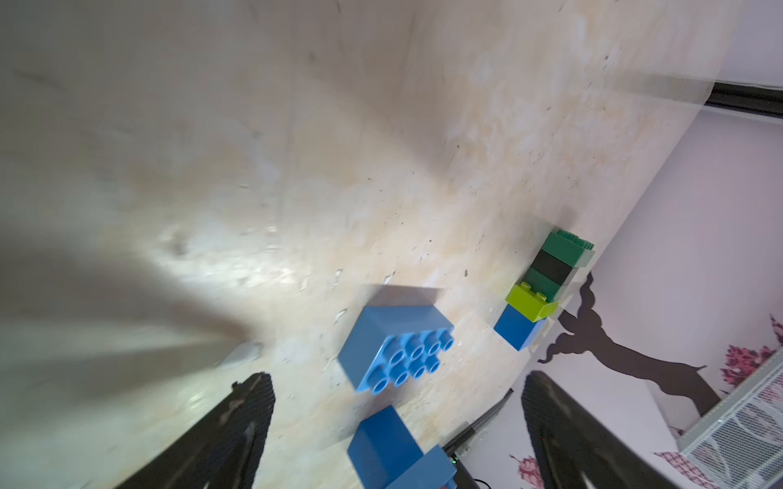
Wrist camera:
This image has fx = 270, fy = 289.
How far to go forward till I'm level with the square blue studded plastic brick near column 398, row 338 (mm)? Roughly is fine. 31
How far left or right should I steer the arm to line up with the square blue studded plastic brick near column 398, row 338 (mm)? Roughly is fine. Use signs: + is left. -2
